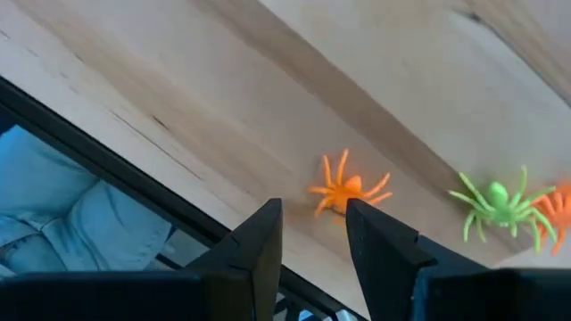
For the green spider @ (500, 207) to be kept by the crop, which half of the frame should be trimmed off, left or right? left
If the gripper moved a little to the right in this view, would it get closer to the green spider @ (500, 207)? yes
